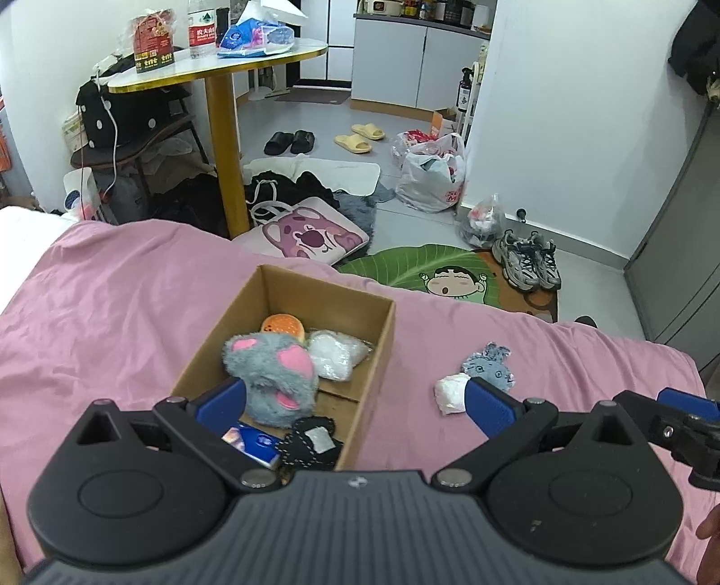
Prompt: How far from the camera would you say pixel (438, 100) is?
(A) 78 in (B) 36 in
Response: (A) 78 in

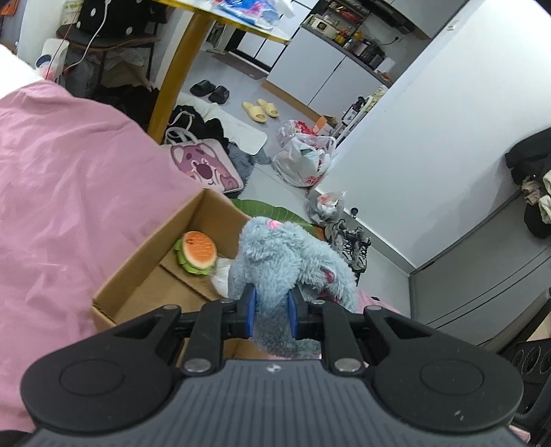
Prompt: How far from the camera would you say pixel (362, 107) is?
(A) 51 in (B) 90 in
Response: (A) 51 in

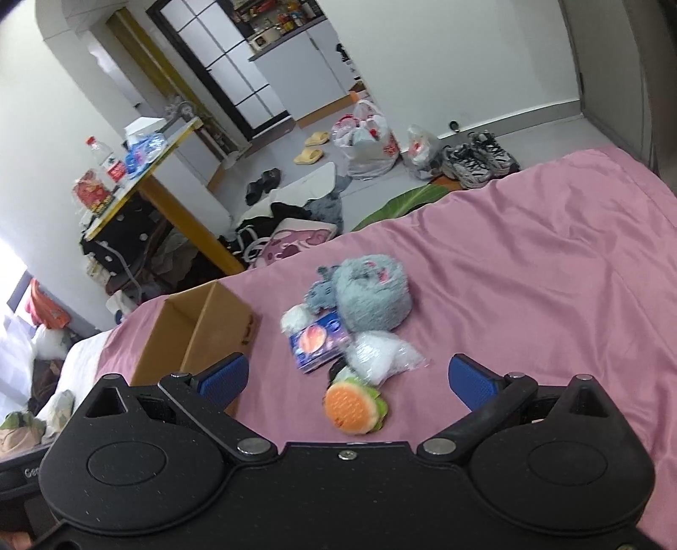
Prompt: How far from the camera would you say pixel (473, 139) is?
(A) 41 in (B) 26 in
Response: (A) 41 in

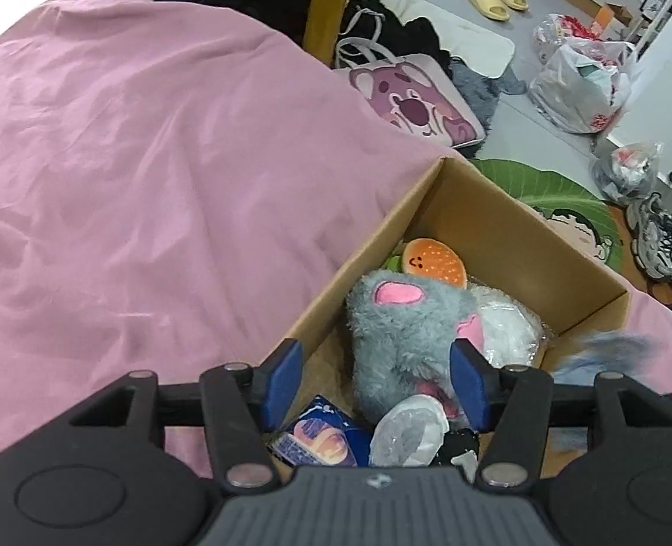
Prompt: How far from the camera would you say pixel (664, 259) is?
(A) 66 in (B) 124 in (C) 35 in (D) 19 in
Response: (C) 35 in

